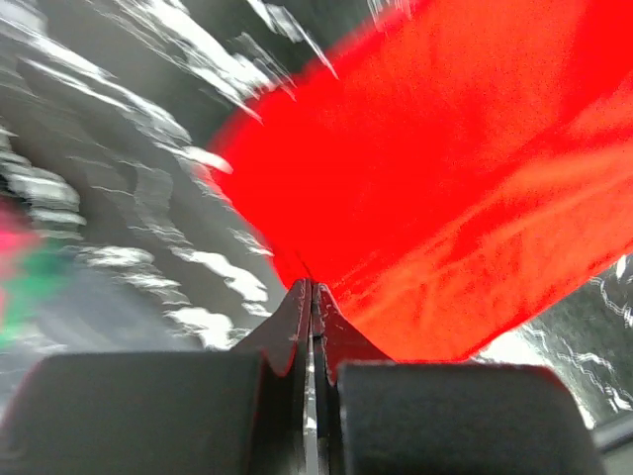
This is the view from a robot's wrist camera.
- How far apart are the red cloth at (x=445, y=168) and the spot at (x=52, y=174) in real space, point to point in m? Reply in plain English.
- The distance separating the red cloth at (x=445, y=168) and the spot at (x=52, y=174) is roughly 0.272 m.
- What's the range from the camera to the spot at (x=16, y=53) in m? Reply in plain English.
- The estimated depth of the spot at (x=16, y=53) from the camera is 0.241 m.
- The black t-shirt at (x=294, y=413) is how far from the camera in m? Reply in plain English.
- This image doesn't seem to have a black t-shirt in it.
